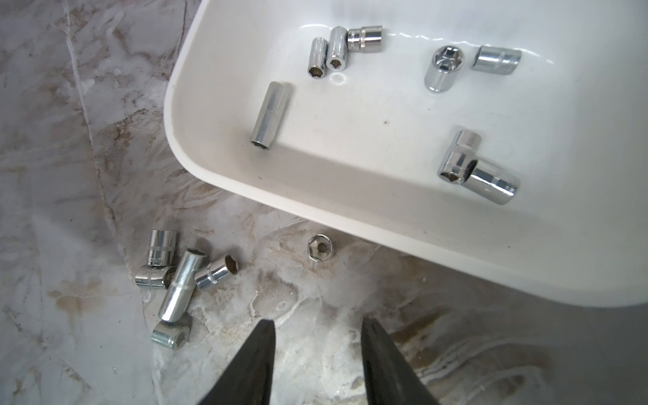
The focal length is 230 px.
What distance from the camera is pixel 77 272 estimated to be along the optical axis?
0.205m

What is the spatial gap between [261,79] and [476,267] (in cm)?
19.0

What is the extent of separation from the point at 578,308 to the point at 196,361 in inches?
9.85

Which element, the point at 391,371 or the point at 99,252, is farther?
the point at 99,252

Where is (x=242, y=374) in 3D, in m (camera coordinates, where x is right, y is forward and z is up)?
(-0.022, 0.065, -0.046)

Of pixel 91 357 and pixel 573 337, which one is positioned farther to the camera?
pixel 91 357

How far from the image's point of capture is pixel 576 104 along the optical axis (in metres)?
0.145

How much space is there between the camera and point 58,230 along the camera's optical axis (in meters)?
0.218

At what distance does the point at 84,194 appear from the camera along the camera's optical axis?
220 millimetres

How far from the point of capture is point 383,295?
0.152m

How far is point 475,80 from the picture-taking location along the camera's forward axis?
163mm

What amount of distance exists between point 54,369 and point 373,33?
1.201 feet

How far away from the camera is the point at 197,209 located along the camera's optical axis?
0.630 ft

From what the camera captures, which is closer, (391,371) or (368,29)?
(391,371)

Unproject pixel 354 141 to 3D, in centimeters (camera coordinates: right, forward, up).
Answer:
(2.7, 17.3, 4.2)

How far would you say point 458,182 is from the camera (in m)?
0.147

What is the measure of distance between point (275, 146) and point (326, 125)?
44 millimetres

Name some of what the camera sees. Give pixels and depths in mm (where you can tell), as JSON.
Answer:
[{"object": "storage box", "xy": [350, 203]}, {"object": "mid-frame upright socket", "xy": [319, 248], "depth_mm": 166}]
